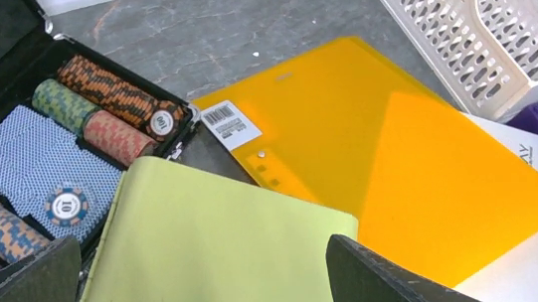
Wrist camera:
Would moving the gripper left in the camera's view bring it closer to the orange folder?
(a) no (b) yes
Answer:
a
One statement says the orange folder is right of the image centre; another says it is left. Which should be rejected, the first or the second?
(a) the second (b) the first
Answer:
a
